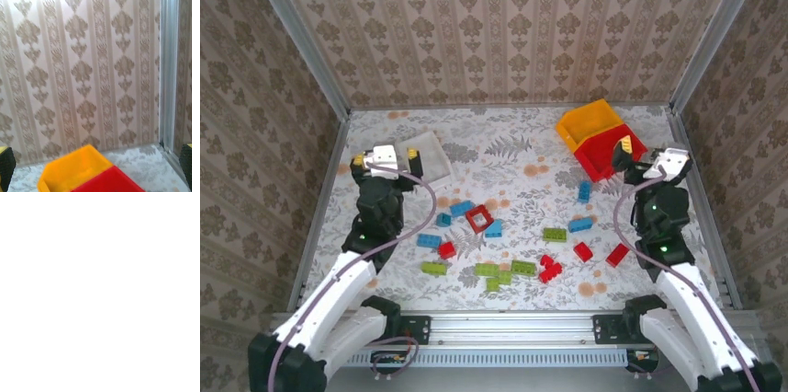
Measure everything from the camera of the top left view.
I need to move sideways to line up with the red bin located at (113, 182), and the move is 0.046 meters to the right.
From the hand camera's perspective, the red bin located at (113, 182) is offset from the gripper centerline by 0.312 meters down.
Along the tool axis, the red bin located at (113, 182) sits beyond the tool tip by 0.208 meters.
